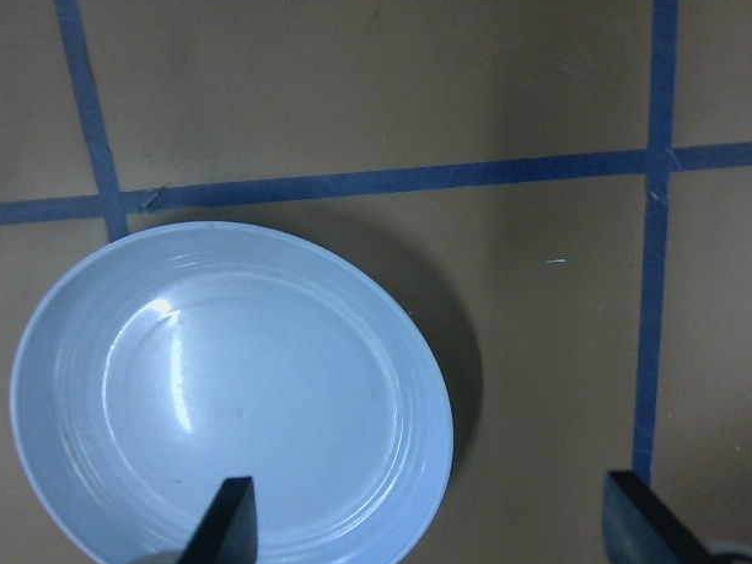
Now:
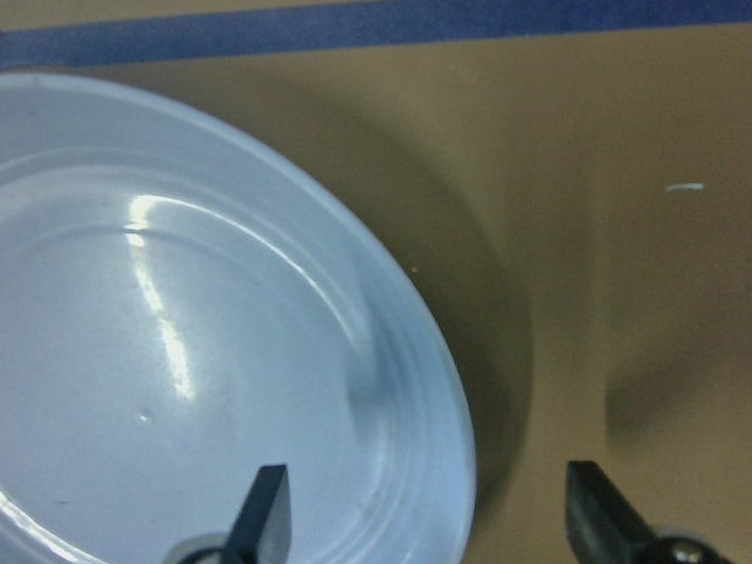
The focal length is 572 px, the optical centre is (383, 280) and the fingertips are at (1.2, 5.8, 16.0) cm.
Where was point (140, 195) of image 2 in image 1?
[248, 278]
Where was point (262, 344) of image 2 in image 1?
[318, 363]
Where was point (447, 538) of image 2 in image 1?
[436, 480]
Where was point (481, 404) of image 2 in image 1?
[454, 390]
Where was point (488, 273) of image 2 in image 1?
[453, 312]
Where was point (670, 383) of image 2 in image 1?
[560, 371]
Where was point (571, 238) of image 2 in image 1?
[498, 291]
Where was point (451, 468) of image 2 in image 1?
[438, 431]
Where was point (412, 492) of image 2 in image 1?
[414, 450]
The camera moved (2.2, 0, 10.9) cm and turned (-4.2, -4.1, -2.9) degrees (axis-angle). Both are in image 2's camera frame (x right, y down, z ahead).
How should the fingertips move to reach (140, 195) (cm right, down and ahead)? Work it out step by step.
Same point in image 1: (248, 278)
Lens distortion: small
Without the rotation = (248, 278) rotated by (4.2, 4.1, 2.9) degrees = (292, 231)
Shift in x = 292 - 140 = 152 px
Pixels from centre = 292 - 383 = -91 px
Depth = (focal length × move right - pixels from centre × move ahead) / shift = (572 × 2.2 - (-91) × 10.9) / 152 = (1258.4 - (-991.9)) / 152 = 2250.3 / 152 = 14.8 cm
Right of the camera = (x - centre x) × depth / focal length = (140 - 383) × 14.8 / 572 = -6.3 cm
Down from the camera = (y - centre y) × depth / focal length = (195 - 280) × 14.8 / 572 = -2.2 cm
From the fingertips = (right, down, depth) - fingertips = (-6.3, -2.2, 14.8) - (1.2, 5.8, 16.0) = (-7.5, -8.0, -1.2) cm
Between the fingers? no
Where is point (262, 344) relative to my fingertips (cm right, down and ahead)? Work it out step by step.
Same point in image 1: (318, 363)
Lens distortion: small
Without the rotation = (318, 363) rotated by (4.2, 4.1, 2.9) degrees = (357, 318)
Shift in x = 357 - 262 = 95 px
Pixels from centre = 357 - 383 = -26 px
Depth = (focal length × move right - pixels from centre × move ahead) / shift = (572 × 2.2 - (-26) × 10.9) / 95 = (1258.4 - (-283.4)) / 95 = 1541.8 / 95 = 16.2 cm
Right of the camera = (x - centre x) × depth / focal length = (262 - 383) × 16.2 / 572 = -3.4 cm
Down from the camera = (y - centre y) × depth / focal length = (344 - 280) × 16.2 / 572 = 1.8 cm
From the fingertips = (right, down, depth) - fingertips = (-3.4, 1.8, 16.2) - (1.2, 5.8, 16.0) = (-4.6, -4.0, 0.2) cm
Between the fingers? no
